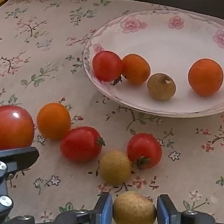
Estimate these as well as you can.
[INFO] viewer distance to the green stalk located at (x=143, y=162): 19.3 cm
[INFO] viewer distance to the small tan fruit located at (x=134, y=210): 13.3 cm
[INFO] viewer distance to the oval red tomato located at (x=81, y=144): 20.5 cm
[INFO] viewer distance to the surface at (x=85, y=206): 19.1 cm
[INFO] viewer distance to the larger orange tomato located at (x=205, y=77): 23.0 cm
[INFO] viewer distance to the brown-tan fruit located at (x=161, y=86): 23.4 cm
